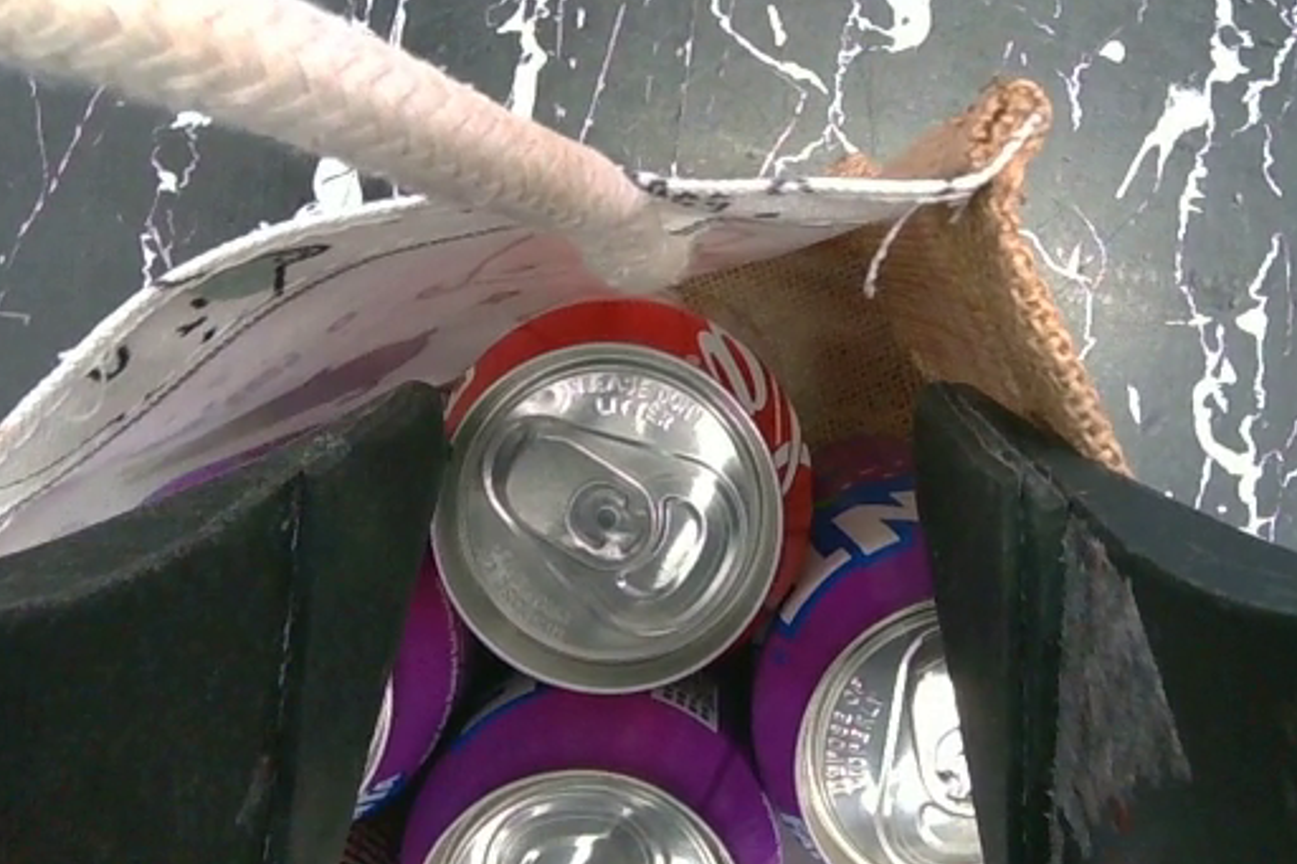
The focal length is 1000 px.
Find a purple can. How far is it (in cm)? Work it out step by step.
Location: (563, 786)
Opposite edges: (426, 781), (756, 781)
Size in pixels = 756 - 426 = 330 px
True size: about 5.4 cm
Distance from the camera = focal length * true size / size in pixels = 1000 * 5.4 / 330 = 16.4 cm
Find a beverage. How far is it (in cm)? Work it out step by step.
Location: (624, 508)
Opposite edges: (442, 495), (809, 495)
Size in pixels = 809 - 442 = 367 px
True size: about 5.7 cm
Distance from the camera = focal length * true size / size in pixels = 1000 * 5.7 / 367 = 15.5 cm
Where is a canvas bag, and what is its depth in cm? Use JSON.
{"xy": [117, 11], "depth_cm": 5.5}
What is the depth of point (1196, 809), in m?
0.07
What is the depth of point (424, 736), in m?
0.16
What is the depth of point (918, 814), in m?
0.15
